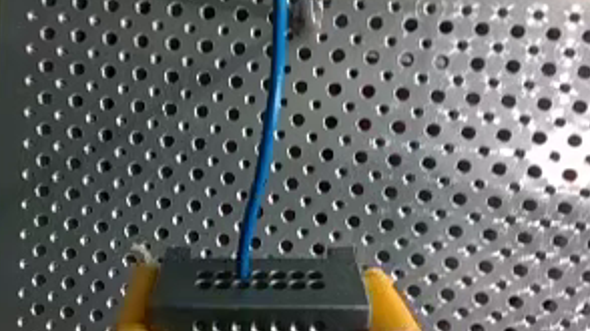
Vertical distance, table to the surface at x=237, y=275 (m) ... 0.260
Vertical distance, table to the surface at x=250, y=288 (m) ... 0.263
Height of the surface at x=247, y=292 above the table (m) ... 0.264
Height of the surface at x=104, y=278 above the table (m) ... 0.000
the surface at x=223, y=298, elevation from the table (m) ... 0.267
